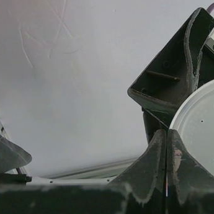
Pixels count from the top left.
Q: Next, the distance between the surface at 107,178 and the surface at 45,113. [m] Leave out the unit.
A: 0.281
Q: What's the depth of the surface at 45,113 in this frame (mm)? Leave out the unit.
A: 810
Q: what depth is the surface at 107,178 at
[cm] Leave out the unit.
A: 88.0
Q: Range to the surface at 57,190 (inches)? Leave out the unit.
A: 1.4
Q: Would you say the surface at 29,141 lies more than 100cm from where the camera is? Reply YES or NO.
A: NO
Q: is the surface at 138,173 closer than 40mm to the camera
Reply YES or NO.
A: NO
